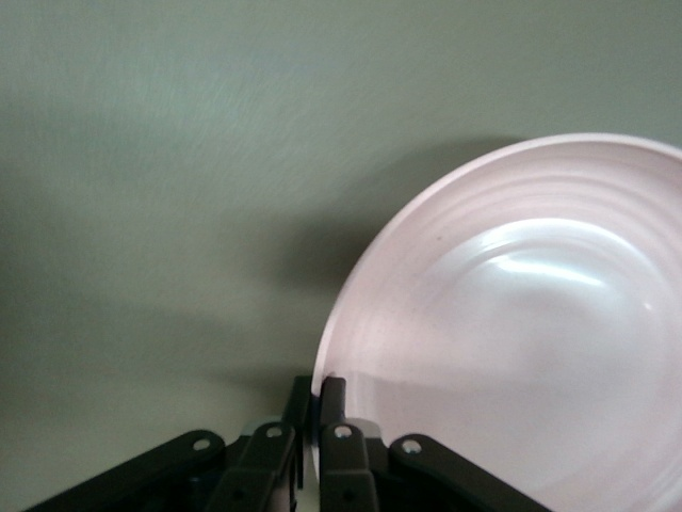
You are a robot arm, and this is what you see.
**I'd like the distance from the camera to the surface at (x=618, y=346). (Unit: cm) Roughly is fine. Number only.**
18

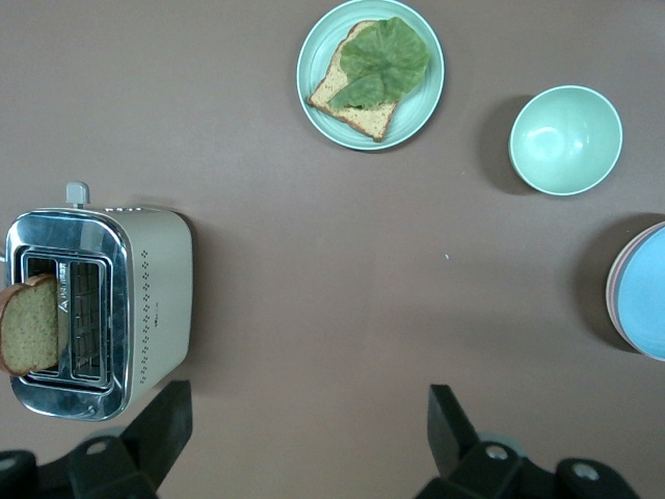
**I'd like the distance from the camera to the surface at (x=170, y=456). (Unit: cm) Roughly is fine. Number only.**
13

